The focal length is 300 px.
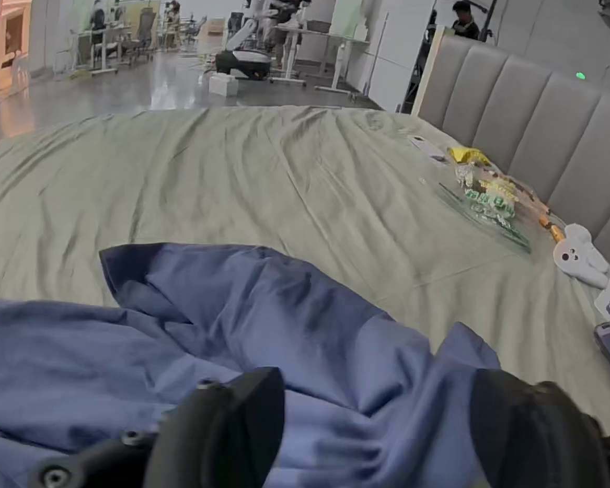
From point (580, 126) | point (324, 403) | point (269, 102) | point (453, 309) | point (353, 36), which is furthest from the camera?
point (353, 36)

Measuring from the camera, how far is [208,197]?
44.8 centimetres

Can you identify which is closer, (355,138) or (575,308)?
(575,308)

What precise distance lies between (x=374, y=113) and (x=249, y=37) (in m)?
3.295

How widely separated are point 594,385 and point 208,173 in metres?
0.669

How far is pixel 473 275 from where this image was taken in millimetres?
370

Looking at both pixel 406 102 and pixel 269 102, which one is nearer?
pixel 406 102

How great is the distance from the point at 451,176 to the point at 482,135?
28.3 centimetres

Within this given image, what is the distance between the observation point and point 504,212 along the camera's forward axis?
46.6 cm

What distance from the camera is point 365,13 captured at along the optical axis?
299.2cm

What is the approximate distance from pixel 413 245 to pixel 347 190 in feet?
0.522

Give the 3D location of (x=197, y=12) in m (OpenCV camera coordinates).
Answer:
(-2.527, -4.596, 4.754)

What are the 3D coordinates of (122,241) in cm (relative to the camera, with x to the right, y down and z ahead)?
(-24.1, -0.2, 35.1)

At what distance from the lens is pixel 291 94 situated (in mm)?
3067

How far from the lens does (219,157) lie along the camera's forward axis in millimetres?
556

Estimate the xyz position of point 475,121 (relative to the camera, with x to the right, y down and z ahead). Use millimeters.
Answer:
(506, -385, 757)

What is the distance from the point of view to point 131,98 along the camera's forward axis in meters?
2.718

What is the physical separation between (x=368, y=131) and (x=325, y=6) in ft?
16.677

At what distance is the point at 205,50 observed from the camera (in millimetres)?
5023

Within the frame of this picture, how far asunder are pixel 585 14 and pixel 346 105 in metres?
5.439

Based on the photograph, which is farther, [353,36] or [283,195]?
[353,36]

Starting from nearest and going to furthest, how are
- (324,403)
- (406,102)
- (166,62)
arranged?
1. (324,403)
2. (406,102)
3. (166,62)

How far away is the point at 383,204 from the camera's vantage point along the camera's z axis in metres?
0.487
